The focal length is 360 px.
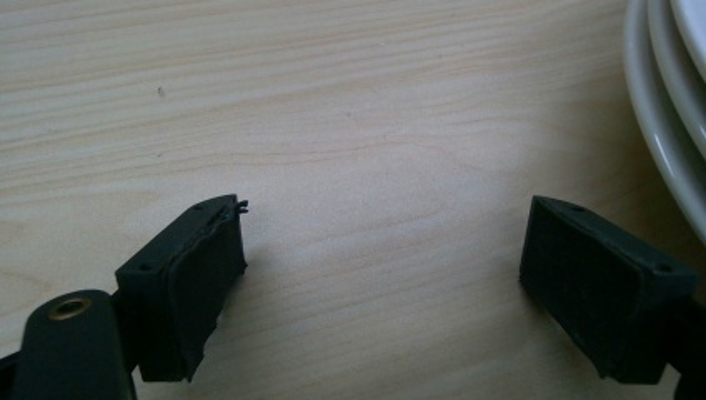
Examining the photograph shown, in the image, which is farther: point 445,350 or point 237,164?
point 237,164

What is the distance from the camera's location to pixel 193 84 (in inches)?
5.40

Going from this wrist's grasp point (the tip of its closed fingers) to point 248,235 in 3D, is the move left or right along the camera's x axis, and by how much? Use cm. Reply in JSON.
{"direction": "left", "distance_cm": 4.1}

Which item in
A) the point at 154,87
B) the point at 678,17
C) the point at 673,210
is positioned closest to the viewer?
the point at 678,17

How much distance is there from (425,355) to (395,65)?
104mm

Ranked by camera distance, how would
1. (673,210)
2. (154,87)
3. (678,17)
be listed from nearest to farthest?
1. (678,17)
2. (673,210)
3. (154,87)

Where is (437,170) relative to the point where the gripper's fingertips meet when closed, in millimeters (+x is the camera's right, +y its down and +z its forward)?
(18, -17, 5)

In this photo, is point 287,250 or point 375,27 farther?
point 375,27

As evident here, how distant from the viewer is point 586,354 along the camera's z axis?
0.07 m

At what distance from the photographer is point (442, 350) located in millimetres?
93

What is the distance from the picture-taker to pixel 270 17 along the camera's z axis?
155 mm

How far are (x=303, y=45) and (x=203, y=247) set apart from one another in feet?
0.34

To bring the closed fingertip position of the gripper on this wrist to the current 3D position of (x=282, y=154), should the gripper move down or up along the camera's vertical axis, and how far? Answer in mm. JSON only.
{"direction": "up", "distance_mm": 23}

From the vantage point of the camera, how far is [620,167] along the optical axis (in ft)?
0.39

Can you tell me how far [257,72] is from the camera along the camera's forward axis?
0.14m

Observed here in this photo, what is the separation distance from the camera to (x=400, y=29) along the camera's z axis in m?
0.15

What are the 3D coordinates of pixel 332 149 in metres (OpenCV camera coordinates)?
(-0.007, -0.017, 0.123)

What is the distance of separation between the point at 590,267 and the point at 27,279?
142 mm

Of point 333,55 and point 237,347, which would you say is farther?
point 333,55

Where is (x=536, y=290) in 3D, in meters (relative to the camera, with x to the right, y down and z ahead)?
(0.046, 0.023, 0.090)

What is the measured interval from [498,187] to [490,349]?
49 millimetres

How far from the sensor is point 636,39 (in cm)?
9.0

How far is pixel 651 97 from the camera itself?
82mm

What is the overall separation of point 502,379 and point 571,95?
104mm

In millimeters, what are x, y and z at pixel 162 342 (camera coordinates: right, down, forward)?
(-36, 26, 67)

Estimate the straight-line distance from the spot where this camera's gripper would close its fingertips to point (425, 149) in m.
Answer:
0.03

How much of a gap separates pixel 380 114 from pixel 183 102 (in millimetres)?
72
